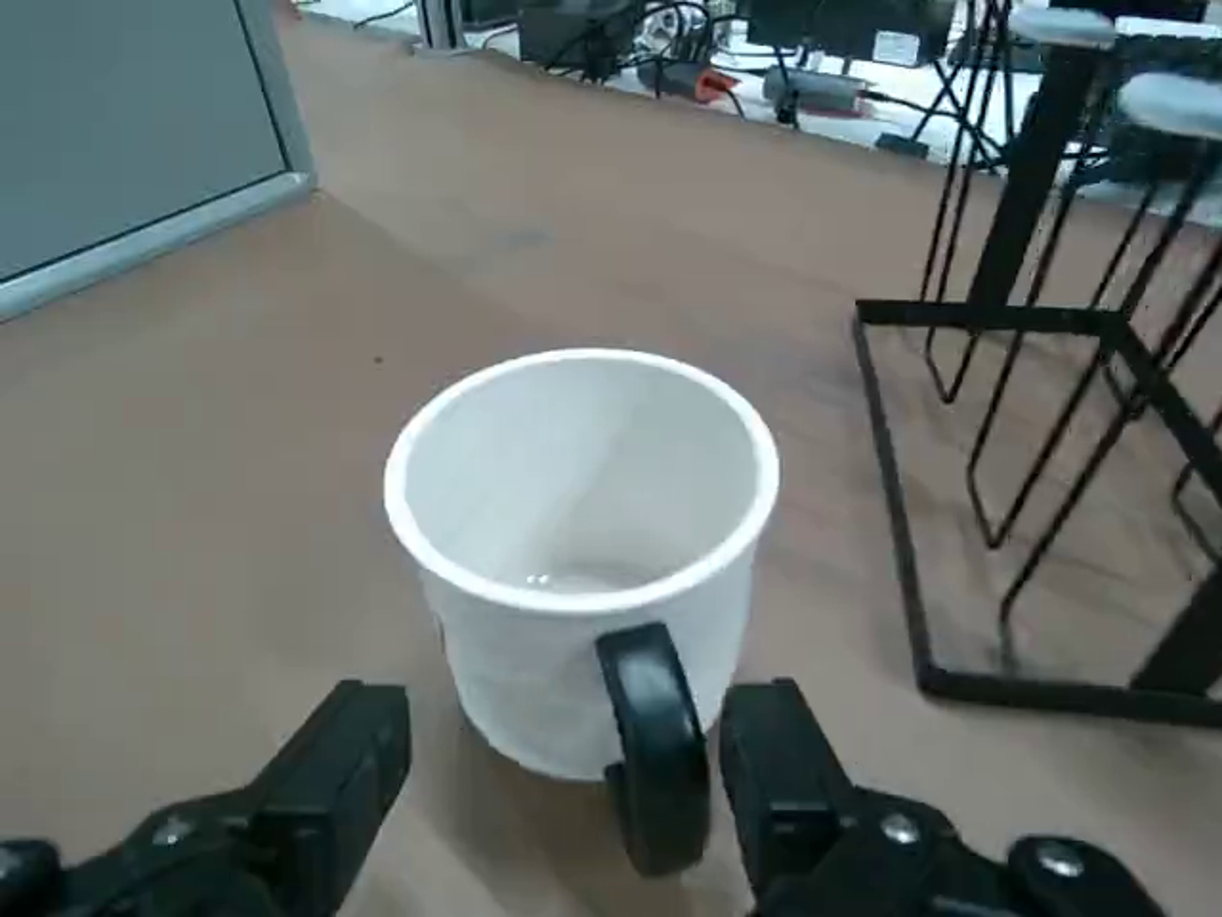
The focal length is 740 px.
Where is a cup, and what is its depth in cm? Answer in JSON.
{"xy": [583, 543], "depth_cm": 24.5}
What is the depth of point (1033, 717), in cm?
21.6
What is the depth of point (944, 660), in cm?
23.2
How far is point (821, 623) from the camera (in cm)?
24.4
